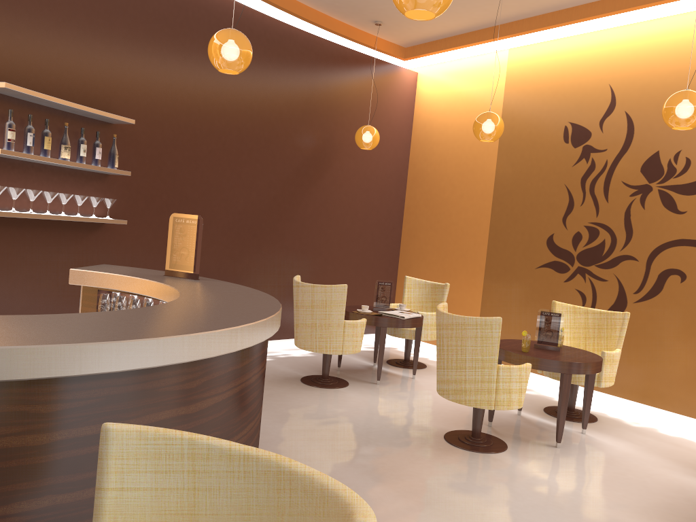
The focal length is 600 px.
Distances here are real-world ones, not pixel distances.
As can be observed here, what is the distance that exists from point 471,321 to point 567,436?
1.57 metres

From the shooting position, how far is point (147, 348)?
196 centimetres

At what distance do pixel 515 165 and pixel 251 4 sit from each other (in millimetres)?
3519

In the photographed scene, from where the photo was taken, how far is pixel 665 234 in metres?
5.79

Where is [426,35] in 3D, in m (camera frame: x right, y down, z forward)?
(0.97, -2.79, 7.45)

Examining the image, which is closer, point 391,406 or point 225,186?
point 391,406

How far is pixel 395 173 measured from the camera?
8379 millimetres

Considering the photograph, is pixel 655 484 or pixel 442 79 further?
pixel 442 79

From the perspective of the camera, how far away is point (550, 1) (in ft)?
19.9

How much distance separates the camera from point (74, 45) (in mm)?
4856

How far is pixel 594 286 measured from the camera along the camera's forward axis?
249 inches

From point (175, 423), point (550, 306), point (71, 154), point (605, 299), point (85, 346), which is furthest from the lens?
point (550, 306)

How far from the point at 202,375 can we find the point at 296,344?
354cm

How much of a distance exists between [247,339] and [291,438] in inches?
81.9

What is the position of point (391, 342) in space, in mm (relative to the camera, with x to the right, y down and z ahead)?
(607, 1142, 8472)

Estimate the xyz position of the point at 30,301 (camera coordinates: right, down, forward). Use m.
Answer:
(-2.49, 0.32, 4.74)

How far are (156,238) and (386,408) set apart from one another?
2.73 metres

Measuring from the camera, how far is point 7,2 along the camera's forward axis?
4276mm

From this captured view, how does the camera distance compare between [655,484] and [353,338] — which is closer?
[655,484]

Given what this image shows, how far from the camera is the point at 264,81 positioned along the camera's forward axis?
677 centimetres

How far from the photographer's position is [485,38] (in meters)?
7.01

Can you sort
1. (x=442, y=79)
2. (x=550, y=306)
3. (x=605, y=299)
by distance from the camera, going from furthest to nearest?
(x=442, y=79) → (x=550, y=306) → (x=605, y=299)

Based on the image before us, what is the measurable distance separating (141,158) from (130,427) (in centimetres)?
464
